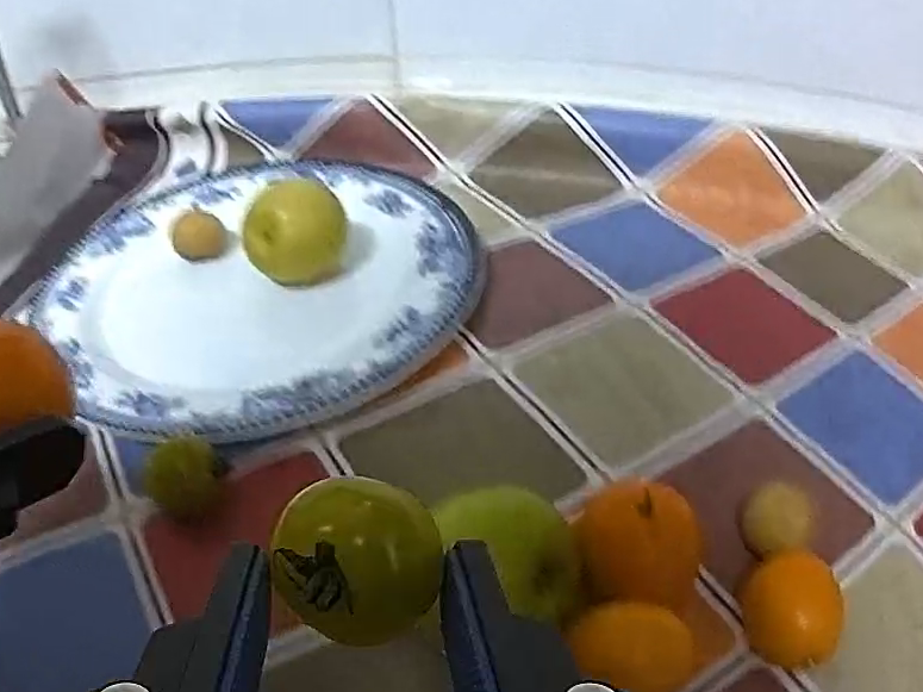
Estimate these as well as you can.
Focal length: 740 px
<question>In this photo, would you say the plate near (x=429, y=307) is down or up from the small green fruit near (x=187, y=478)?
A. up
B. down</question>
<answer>A. up</answer>
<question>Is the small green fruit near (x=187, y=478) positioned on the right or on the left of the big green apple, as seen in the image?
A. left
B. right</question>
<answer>A. left</answer>
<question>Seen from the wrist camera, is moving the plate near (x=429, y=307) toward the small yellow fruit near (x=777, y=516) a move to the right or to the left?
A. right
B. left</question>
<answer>A. right</answer>
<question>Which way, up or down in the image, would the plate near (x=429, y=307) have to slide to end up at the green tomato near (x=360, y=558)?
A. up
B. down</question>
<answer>B. down</answer>
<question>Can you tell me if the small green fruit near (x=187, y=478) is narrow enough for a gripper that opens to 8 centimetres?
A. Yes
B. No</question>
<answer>A. Yes</answer>
